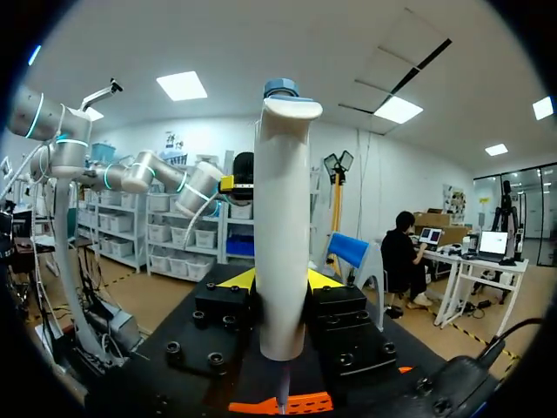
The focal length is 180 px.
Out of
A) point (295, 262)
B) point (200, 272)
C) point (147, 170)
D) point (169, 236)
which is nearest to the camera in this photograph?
point (295, 262)

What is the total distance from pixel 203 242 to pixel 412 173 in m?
3.882

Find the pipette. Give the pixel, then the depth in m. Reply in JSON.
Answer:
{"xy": [278, 219], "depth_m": 0.080}

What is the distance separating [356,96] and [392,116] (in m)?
0.739

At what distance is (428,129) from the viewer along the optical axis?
2.308m

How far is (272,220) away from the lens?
8.0 centimetres

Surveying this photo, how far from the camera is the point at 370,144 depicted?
9.617ft

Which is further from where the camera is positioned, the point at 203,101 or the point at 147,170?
the point at 203,101

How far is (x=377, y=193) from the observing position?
288.0 centimetres

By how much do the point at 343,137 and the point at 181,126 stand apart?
9.292ft

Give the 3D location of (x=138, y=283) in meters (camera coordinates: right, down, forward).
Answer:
(-1.875, 1.048, 1.681)

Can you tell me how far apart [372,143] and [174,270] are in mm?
3771

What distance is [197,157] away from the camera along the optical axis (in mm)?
2230

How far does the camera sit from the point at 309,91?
2089 mm

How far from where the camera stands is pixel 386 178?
9.571 feet

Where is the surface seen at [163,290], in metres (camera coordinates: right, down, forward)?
(-1.466, 1.073, 1.725)

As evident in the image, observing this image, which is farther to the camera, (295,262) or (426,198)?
(426,198)

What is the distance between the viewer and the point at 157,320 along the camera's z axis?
1137 millimetres
